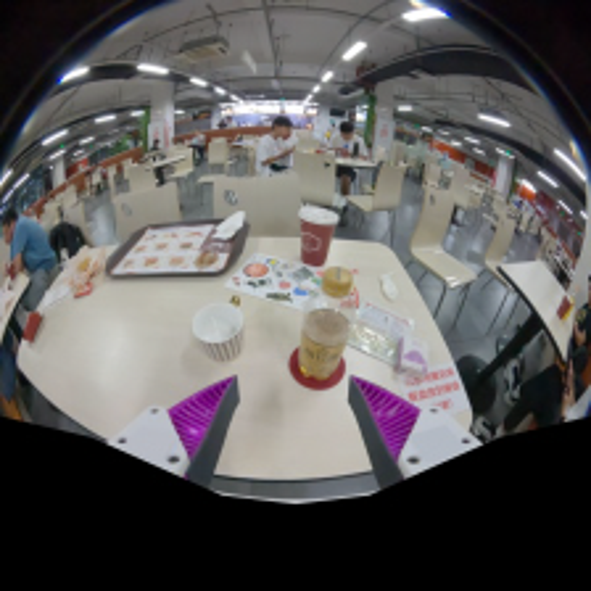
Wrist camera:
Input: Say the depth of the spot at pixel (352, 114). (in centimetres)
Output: around 544 centimetres
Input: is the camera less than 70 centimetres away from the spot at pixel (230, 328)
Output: yes
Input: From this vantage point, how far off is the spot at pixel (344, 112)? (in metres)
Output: around 5.56 metres
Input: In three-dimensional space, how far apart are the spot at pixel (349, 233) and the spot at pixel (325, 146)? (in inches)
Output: around 51 inches
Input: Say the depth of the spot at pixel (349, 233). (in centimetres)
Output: around 235 centimetres
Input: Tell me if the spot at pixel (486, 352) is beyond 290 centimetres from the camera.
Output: no
